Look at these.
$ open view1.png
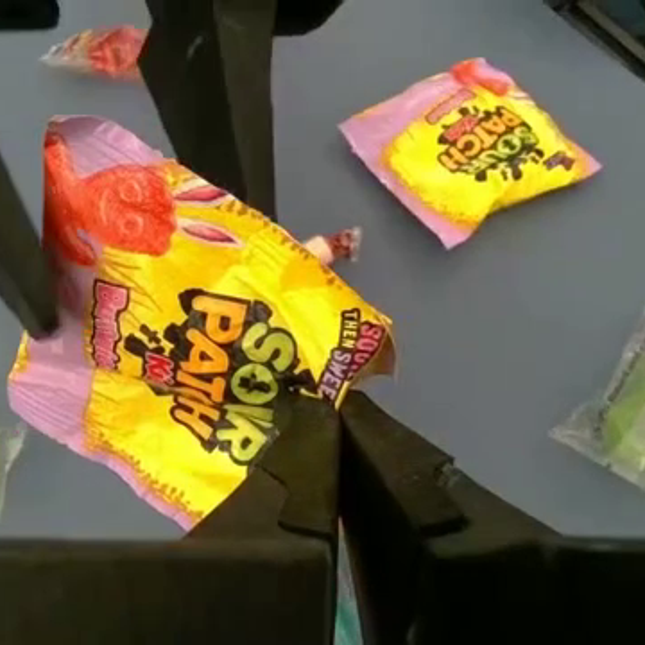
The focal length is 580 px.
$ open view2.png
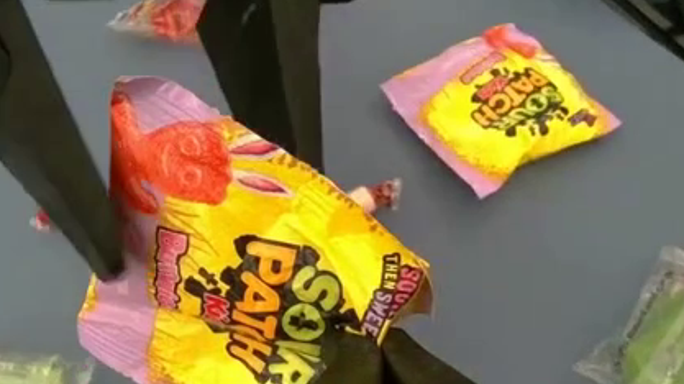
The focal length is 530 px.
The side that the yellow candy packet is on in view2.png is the right.
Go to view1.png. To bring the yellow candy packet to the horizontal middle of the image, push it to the left.
